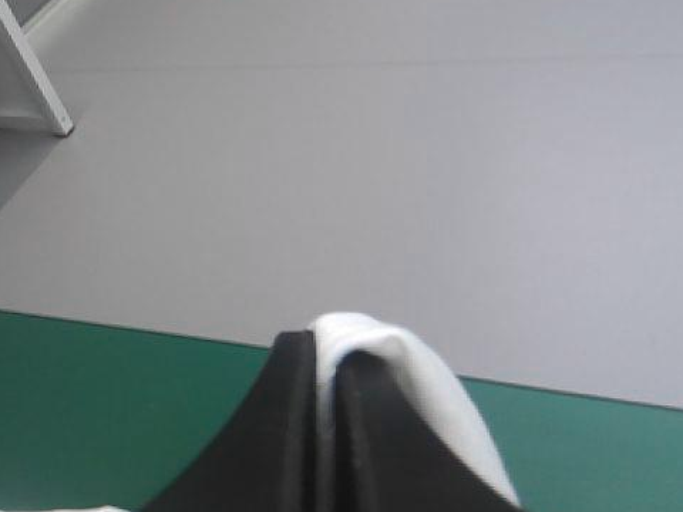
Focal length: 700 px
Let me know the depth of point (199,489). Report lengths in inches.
3.0 inches.
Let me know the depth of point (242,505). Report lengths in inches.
2.8 inches.
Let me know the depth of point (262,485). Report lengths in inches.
3.0 inches.
